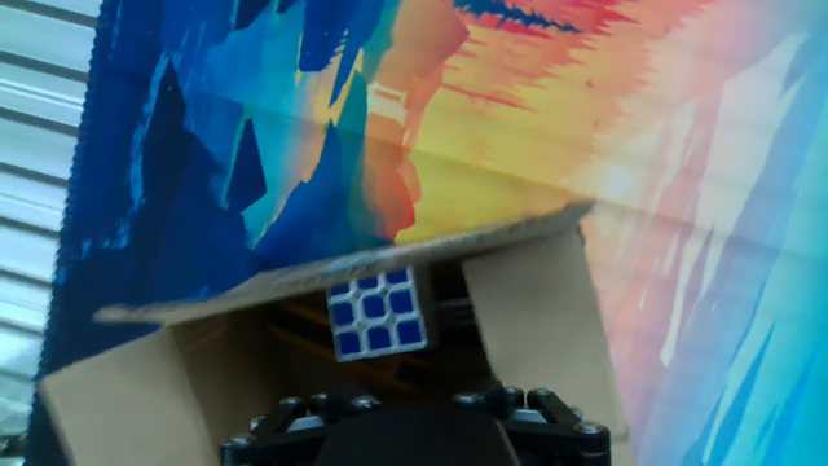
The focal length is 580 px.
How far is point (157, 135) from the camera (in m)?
0.42
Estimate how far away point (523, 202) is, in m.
0.41
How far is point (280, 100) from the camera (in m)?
0.42
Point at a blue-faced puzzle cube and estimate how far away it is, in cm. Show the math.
Pixel: (381, 306)
Opposite edges: (330, 322), (431, 305)
Size in pixels = sqrt((431 - 330)^2 + (322 - 305)^2) = 102 px
Real size: about 6.2 cm
Distance = focal length * real size / size in pixels = 580 * 6.2 / 102 = 35.3 cm
